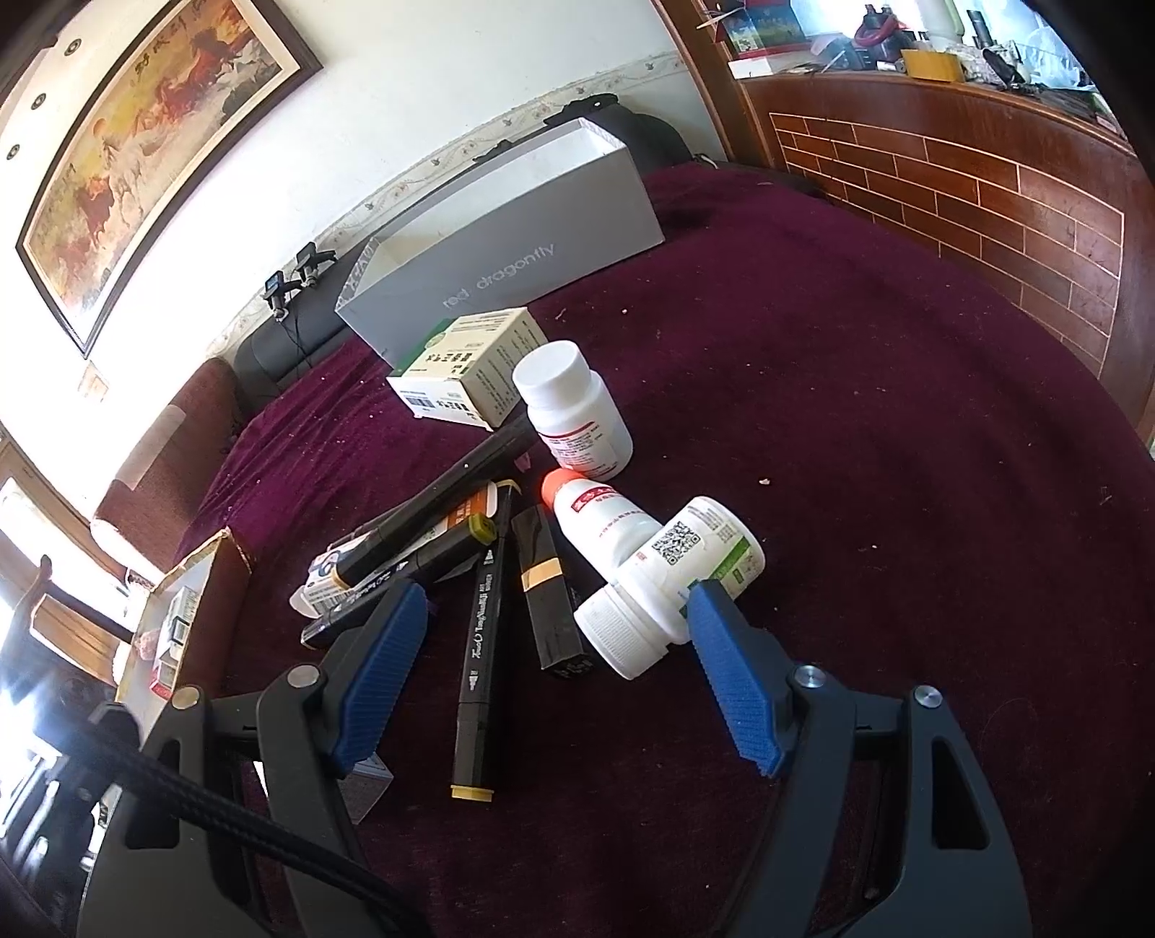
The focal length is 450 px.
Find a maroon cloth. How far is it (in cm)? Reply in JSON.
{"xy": [903, 470], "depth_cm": 12.9}
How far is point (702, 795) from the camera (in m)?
0.099
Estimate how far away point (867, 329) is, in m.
0.178
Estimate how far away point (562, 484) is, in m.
0.183
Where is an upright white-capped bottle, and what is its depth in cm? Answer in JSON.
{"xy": [574, 412], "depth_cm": 17.5}
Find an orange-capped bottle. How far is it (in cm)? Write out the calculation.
Position in the image: (600, 513)
Edge pixels: (568, 540), (615, 490)
Apparent size = sqrt((615 - 568)^2 + (540 - 490)^2) = 69 px
True size: about 2.5 cm
Distance = focal length * true size / apparent size = 450 * 2.5 / 69 = 16.3 cm
